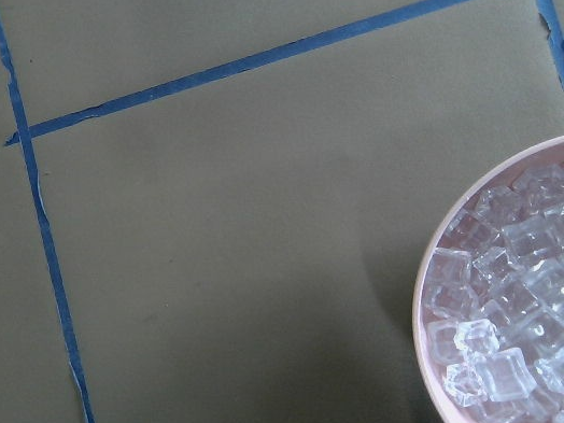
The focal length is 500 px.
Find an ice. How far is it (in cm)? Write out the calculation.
Position in the image: (503, 371)
Endpoints: (494, 353), (516, 398)
Apparent size = √((516 - 494)² + (398 - 353)²) = 50 px
Physical size ≈ 2.8 cm
Distance = focal length · physical size / apparent size = 500 · 2.8 / 50 = 28.0 cm
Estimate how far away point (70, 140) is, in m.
0.409
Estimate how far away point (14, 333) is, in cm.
41.6
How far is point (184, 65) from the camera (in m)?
0.392
